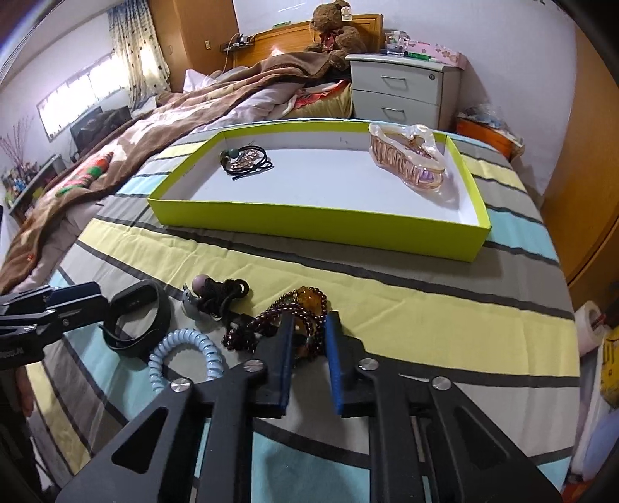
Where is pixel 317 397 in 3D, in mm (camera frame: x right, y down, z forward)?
(5, 67, 103)

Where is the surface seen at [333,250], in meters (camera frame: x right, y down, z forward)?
(0.017, -0.006, 0.157)

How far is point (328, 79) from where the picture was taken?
85.9cm

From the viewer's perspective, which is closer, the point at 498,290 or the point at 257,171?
the point at 498,290

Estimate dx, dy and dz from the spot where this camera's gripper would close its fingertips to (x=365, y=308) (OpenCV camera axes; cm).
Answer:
(3.1, -1.0, 0.0)

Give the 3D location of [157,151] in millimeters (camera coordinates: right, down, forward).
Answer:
(-415, -301, 511)

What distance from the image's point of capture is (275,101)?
70.5 centimetres

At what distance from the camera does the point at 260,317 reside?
0.123 meters

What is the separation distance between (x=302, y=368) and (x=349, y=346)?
0.121 feet

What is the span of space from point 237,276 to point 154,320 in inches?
2.54

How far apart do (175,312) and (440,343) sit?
0.545 ft

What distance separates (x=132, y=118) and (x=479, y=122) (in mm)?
2794

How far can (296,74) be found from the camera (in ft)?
2.540

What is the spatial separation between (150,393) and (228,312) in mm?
77

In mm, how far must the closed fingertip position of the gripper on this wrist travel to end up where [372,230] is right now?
67

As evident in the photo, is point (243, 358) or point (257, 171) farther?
point (257, 171)

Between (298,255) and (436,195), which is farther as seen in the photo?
(436,195)

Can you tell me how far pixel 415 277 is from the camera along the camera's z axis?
0.447ft

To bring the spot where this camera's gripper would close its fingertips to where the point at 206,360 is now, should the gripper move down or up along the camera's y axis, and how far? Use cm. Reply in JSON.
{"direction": "down", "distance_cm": 2.1}

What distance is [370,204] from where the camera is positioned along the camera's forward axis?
0.596 ft

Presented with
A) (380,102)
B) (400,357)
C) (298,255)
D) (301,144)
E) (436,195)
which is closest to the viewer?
(400,357)

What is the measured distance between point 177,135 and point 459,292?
0.766 metres

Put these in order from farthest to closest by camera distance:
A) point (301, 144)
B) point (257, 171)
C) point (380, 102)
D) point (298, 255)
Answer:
point (380, 102) > point (301, 144) > point (257, 171) > point (298, 255)

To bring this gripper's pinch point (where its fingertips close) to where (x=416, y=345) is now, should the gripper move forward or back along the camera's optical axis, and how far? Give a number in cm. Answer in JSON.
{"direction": "back", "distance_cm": 1.8}

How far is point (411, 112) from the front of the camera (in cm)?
72.3

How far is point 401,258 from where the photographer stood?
0.480ft

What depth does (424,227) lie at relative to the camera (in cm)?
12.5
